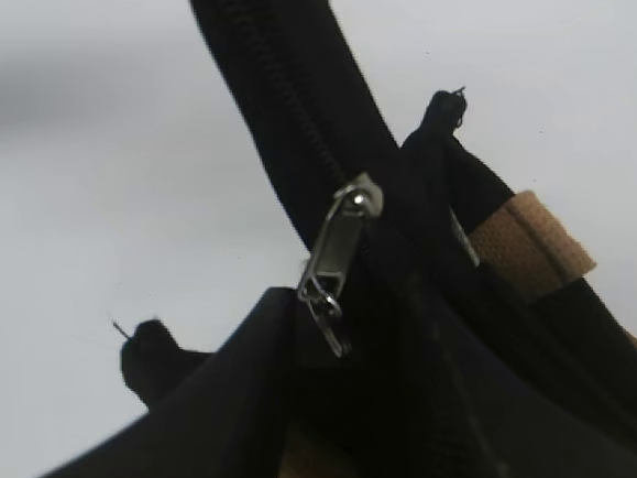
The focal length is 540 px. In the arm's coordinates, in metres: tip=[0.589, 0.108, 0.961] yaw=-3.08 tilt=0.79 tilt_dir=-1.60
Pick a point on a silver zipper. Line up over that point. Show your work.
Silver zipper: pixel (358, 204)
Going straight down, the gripper lands at: (348, 332)
Error right in the picture ≈ -0.001 m
Error up in the picture ≈ 0.024 m
Picture right, in the arm's axes = (cos(yaw), sin(yaw)) = (cos(-3.08), sin(-3.08)) = (-0.998, -0.062)
Picture up, in the arm's axes = (-sin(yaw), cos(yaw)) = (0.062, -0.998)
Move = error right × picture right + error up × picture up = -0.001 × (-0.998, -0.062) + 0.024 × (0.062, -0.998) = (0.002, -0.024) m
Target = tip + move = (0.589, 0.108) + (0.002, -0.024) = (0.591, 0.084) m
Length of the move = √(0.002² + (-0.024)²) = 0.024 m
Lined up already (within 0.02 m)? 0.024 ≥ 0.02, so no
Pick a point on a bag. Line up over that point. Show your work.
Bag: pixel (443, 359)
Going straight down, the gripper lands at: (348, 332)
Error right in the picture ≈ 0.011 m
Error up in the picture ≈ -0.010 m
Picture right, in the arm's axes = (cos(yaw), sin(yaw)) = (cos(-3.08), sin(-3.08)) = (-0.998, -0.062)
Picture up, in the arm's axes = (-sin(yaw), cos(yaw)) = (0.062, -0.998)
Move = error right × picture right + error up × picture up = 0.011 × (-0.998, -0.062) + (-0.010) × (0.062, -0.998) = (-0.012, 0.009) m
Target = tip + move = (0.589, 0.108) + (-0.012, 0.009) = (0.577, 0.117) m
Length of the move = √((-0.012)² + 0.009²) = 0.015 m
Lined up already (within 0.02 m)? 0.015 < 0.02, so yes
